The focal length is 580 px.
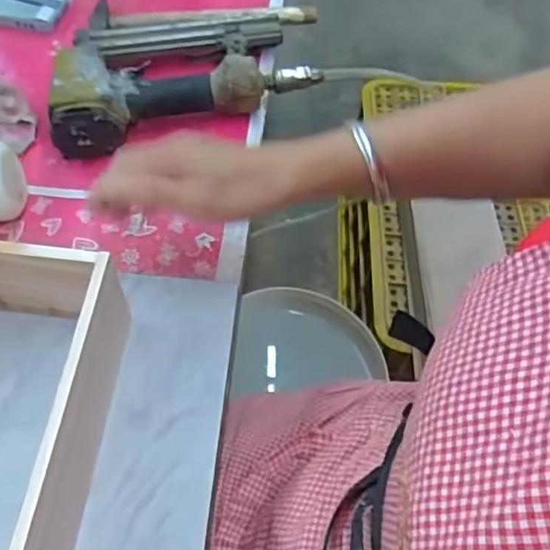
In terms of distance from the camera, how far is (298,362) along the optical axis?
1208 mm

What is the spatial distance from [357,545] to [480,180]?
0.788 ft

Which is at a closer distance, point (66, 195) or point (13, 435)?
point (13, 435)

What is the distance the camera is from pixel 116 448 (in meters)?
0.39

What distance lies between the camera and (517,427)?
19.9 cm

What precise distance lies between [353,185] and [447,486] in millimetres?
230

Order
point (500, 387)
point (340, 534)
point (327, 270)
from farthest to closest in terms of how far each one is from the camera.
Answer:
point (327, 270)
point (340, 534)
point (500, 387)

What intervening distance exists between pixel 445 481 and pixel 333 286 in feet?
3.50

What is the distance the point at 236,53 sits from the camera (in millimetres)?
578

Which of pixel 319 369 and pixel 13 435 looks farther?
pixel 319 369

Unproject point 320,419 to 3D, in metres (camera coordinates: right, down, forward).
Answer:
(0.035, 0.115, 0.478)

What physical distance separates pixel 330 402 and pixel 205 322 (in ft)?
0.44

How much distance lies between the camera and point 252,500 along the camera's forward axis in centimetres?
45.4

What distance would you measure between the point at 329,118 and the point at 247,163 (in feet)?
3.42

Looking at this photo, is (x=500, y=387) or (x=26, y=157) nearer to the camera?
(x=500, y=387)

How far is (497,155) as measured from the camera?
0.38 meters

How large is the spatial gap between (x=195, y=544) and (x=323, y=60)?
1634 mm

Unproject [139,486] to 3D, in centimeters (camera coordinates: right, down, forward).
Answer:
(-8.7, 13.5, 37.6)

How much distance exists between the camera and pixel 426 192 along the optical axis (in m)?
0.41

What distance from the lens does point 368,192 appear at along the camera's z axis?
0.41m

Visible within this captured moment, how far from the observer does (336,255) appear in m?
1.32

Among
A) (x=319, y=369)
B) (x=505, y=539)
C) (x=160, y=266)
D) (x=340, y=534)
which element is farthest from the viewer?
(x=319, y=369)

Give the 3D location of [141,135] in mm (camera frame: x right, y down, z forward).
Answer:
(-129, -135, 549)
